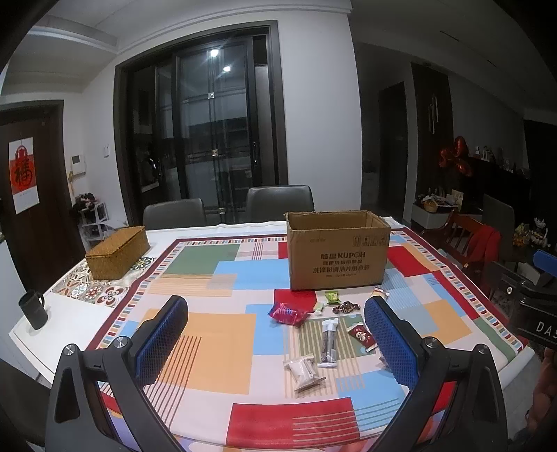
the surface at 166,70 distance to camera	131 centimetres.
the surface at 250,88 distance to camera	139 centimetres.
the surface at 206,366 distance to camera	30 centimetres.
